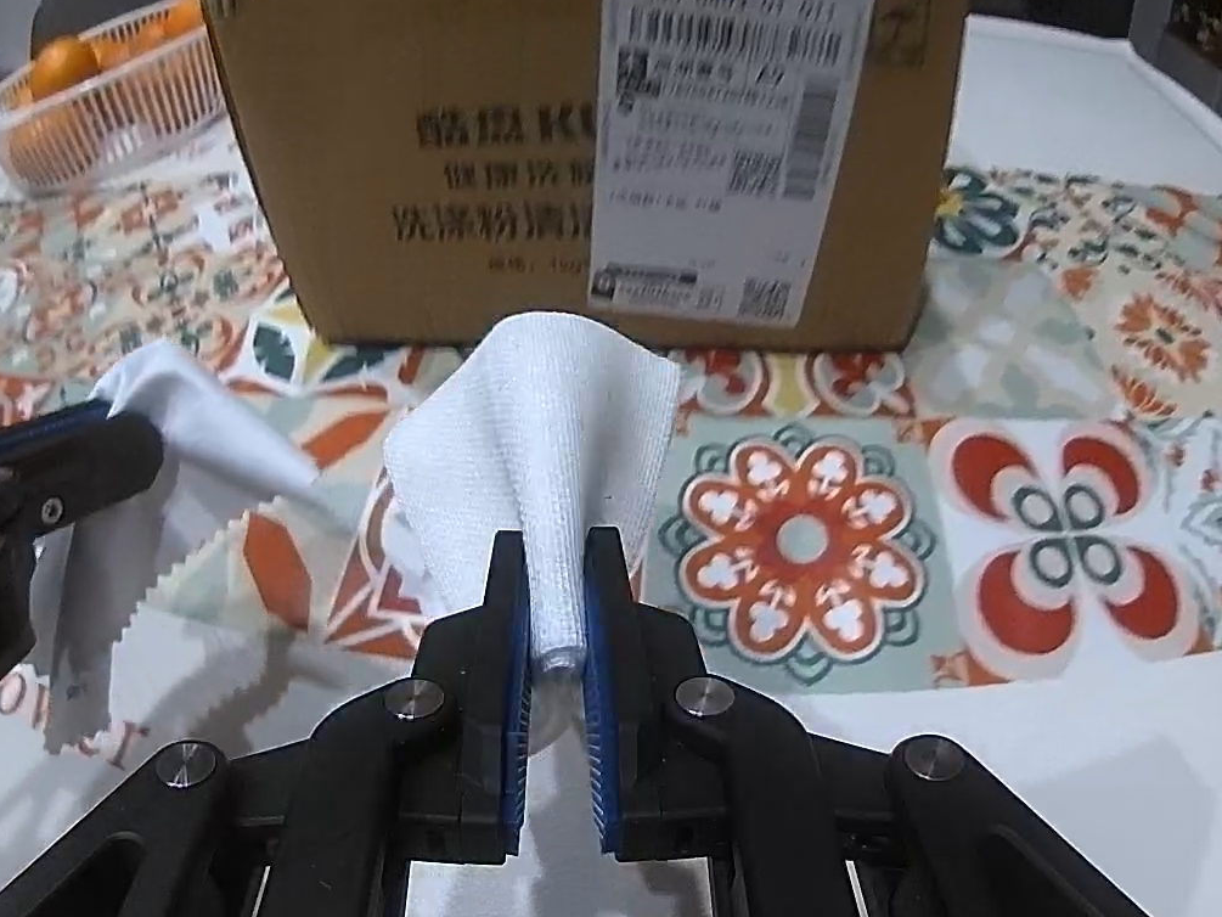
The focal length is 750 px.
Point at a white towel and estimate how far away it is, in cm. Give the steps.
Pixel: (544, 440)
Endpoints: (412, 411), (645, 538)
Size in pixels = sqrt((645 - 412)**2 + (538 - 411)**2) = 265 px
Real size ~ 5.2 cm
Distance from the camera = focal length * real size / size in pixels = 750 * 5.2 / 265 = 14.7 cm
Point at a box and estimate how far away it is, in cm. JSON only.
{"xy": [422, 100], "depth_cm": 21.2}
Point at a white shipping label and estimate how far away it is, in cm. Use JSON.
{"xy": [733, 51], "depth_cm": 18.9}
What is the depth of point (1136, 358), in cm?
23.9
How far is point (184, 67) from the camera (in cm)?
46.7
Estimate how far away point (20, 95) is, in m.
0.506
